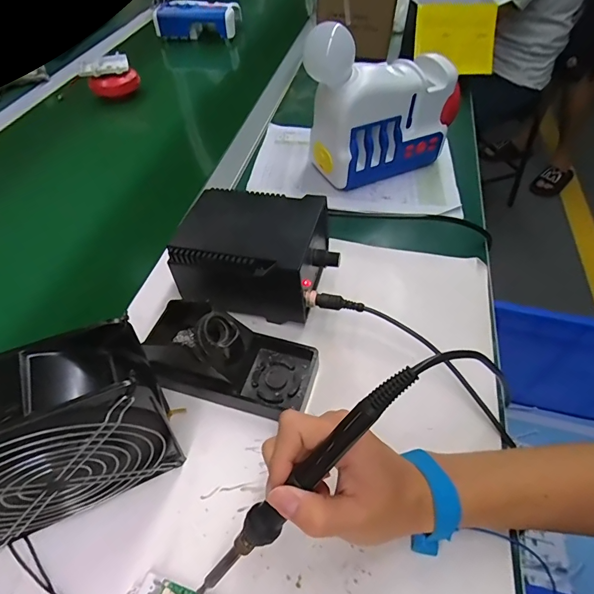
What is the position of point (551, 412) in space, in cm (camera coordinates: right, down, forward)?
(50.9, 23.1, 79.7)

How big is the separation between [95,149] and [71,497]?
2.013 ft

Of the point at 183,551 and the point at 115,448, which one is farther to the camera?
the point at 183,551

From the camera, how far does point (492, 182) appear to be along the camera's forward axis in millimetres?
1453

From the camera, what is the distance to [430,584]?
0.282m

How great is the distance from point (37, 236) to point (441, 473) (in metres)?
0.715

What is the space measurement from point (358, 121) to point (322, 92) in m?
0.057

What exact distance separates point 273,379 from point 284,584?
0.158 metres

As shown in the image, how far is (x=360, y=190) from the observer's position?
1.856ft

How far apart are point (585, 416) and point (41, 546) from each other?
2.931ft

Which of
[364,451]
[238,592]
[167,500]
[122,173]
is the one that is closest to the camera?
[364,451]

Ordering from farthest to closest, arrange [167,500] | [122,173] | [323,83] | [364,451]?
1. [122,173]
2. [323,83]
3. [167,500]
4. [364,451]

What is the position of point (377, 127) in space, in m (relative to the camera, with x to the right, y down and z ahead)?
(0.105, -0.222, 0.521)

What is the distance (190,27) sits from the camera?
90.2 cm

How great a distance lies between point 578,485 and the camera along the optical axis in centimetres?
28.1

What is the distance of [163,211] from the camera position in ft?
2.489

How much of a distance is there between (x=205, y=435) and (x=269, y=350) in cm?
9.9

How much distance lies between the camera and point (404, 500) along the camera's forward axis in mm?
252

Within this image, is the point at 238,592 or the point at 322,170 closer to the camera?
the point at 238,592

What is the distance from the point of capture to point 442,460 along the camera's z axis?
299 millimetres

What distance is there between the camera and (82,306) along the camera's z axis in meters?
0.727

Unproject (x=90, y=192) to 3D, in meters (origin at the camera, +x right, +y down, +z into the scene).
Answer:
(-0.369, -0.188, 0.712)

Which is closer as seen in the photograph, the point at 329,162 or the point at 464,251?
the point at 464,251
